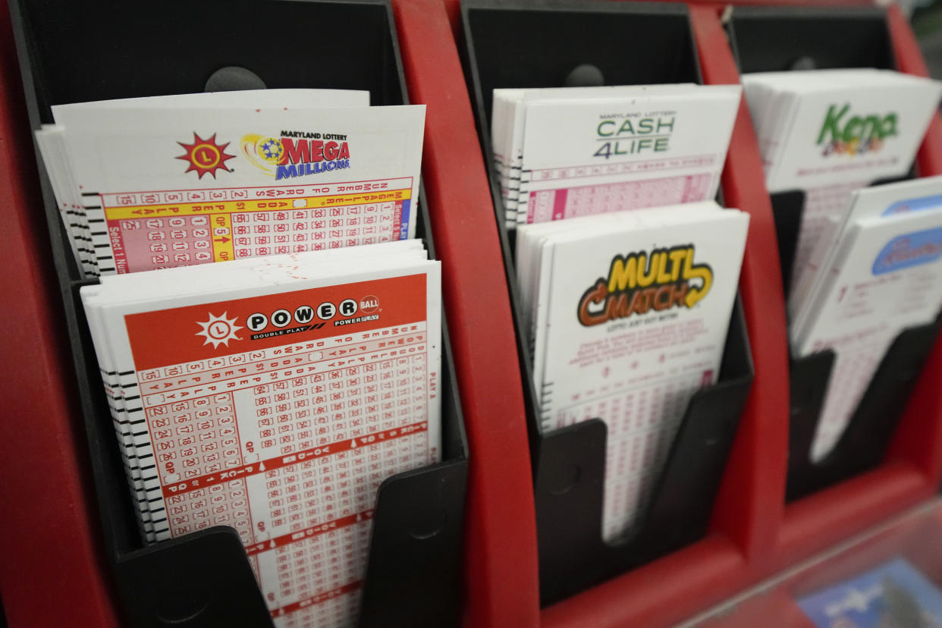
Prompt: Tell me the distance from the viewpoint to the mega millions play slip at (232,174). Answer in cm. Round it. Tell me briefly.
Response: 17 cm from the camera.

